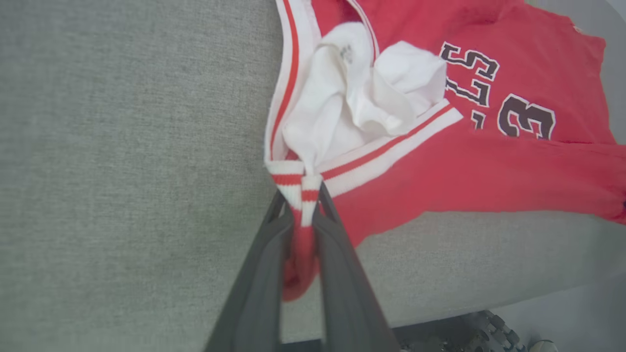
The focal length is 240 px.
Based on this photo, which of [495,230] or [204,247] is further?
[495,230]

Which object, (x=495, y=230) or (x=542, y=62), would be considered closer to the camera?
(x=495, y=230)

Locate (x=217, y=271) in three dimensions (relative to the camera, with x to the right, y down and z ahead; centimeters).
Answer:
(-5.7, 6.3, 14.5)

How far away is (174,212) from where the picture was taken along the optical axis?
13.9 cm

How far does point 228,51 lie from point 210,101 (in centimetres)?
3.7

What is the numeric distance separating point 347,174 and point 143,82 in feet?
0.44

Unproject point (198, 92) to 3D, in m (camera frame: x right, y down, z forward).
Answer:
(-0.069, -0.046, 0.146)

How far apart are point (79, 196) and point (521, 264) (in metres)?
0.36

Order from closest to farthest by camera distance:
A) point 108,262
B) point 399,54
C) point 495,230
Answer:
point 108,262 → point 399,54 → point 495,230

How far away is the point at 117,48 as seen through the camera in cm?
13.7

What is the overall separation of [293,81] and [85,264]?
0.15m

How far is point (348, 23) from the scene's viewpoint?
0.508 ft

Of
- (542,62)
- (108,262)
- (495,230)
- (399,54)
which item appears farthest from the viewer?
(542,62)

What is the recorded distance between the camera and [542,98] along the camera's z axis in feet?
0.78

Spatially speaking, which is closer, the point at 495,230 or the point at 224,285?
the point at 224,285

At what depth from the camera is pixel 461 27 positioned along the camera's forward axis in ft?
0.70

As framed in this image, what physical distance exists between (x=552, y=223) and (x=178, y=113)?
356 mm

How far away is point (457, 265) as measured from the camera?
0.20 m

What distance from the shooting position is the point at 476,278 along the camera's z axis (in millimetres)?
213

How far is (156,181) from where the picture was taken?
13.6 cm

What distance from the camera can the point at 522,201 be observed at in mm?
217

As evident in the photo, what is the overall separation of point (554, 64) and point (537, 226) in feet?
0.58

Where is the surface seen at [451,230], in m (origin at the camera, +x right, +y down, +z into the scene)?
(0.117, 0.052, 0.198)
